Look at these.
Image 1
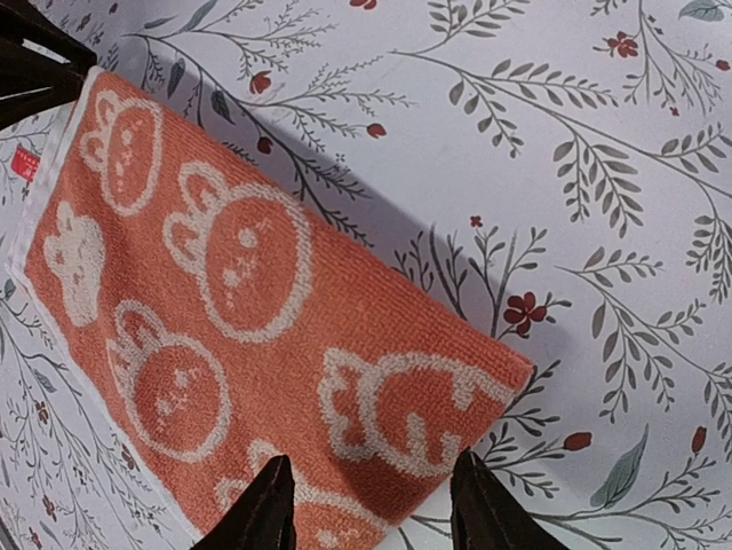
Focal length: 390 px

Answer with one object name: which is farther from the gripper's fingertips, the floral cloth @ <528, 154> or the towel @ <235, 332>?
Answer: The floral cloth
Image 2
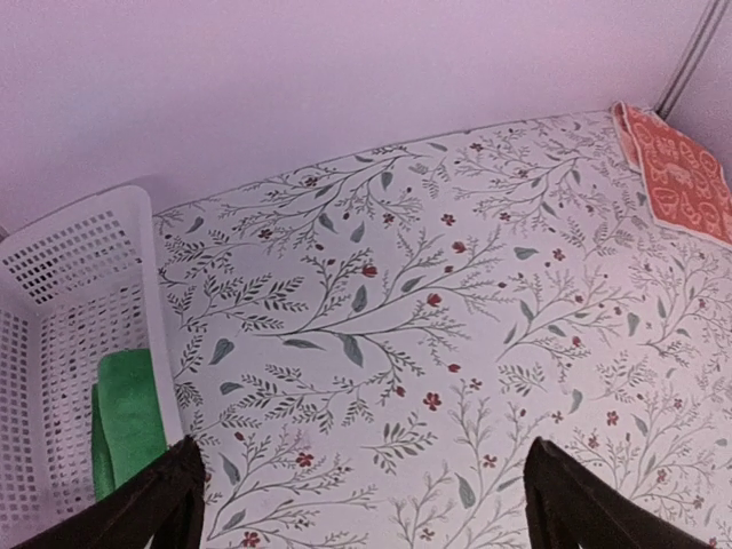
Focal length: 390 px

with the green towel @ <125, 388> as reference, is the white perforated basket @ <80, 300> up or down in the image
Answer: Up
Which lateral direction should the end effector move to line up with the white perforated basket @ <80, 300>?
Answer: Left
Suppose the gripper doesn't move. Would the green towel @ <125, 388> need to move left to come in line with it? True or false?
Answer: False
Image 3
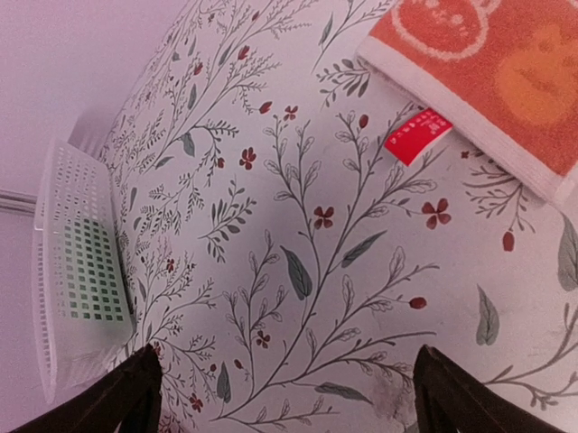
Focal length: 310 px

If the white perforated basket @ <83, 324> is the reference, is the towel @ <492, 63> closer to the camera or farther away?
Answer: Closer
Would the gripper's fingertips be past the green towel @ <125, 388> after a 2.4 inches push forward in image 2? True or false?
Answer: False
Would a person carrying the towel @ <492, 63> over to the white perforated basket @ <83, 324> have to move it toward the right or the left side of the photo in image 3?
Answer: Left
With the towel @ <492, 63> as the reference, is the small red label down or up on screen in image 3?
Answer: Down
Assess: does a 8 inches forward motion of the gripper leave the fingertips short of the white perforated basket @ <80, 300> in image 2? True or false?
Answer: True
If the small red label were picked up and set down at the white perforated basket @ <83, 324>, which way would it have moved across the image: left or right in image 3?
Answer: Left
